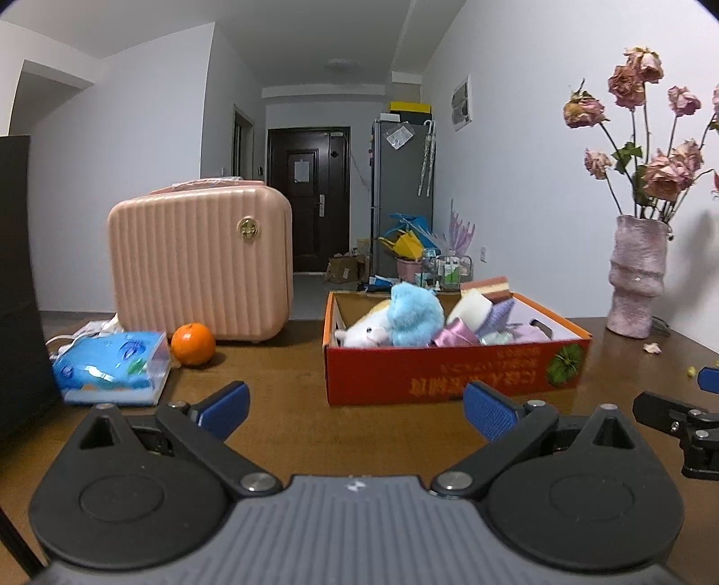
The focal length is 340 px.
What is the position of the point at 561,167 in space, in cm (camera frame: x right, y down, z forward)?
(77.2, -50.6, 103.3)

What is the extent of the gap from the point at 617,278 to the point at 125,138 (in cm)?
332.9

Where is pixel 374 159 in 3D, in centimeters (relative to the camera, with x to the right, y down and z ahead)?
(14.7, -129.6, 288.4)

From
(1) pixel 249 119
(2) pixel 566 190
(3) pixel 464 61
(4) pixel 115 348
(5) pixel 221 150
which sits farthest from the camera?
(1) pixel 249 119

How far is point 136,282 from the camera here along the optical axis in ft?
1.45

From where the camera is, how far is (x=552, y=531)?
0.128 ft

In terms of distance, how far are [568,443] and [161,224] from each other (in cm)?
51.5

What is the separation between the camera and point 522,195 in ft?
4.48

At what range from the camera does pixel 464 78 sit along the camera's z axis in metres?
1.88

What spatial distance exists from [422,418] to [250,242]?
0.32 metres

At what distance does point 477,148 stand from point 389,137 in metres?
1.16

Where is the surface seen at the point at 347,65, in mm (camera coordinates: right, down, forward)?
(-127, -2754, 3247)

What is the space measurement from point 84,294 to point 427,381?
3.50m

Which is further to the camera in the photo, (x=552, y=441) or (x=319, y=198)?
(x=319, y=198)

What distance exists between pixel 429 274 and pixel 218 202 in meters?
1.89

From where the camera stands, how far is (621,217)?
500 millimetres

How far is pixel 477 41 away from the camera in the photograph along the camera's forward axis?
61.41 inches

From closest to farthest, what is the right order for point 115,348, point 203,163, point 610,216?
1. point 115,348
2. point 610,216
3. point 203,163

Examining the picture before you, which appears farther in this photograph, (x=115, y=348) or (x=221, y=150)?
(x=221, y=150)

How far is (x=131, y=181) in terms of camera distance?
2279 millimetres

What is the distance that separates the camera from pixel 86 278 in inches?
96.67

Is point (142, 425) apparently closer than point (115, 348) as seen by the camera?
Yes

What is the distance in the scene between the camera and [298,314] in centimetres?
305.2
